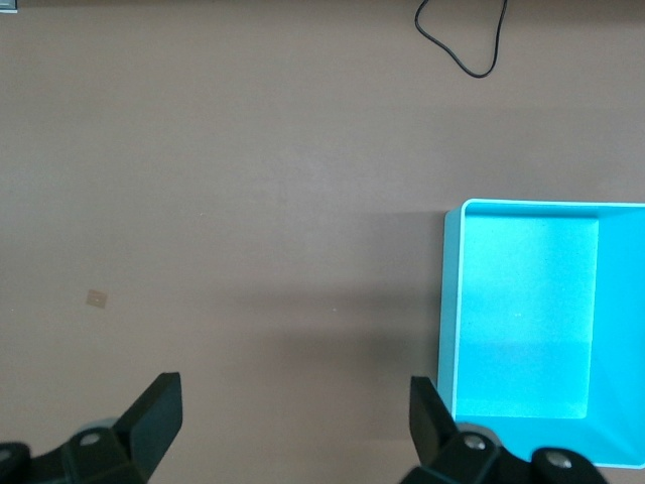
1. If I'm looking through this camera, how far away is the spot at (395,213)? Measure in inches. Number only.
21.8
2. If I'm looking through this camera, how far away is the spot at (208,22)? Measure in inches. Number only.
21.6
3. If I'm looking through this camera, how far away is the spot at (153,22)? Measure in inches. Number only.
21.7
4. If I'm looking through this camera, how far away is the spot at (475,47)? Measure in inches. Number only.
21.3
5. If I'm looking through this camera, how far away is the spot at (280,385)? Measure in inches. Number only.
22.4
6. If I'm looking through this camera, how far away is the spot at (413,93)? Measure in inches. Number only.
21.5
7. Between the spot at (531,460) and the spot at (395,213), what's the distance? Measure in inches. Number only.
18.5
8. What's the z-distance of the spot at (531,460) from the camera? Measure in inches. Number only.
3.9
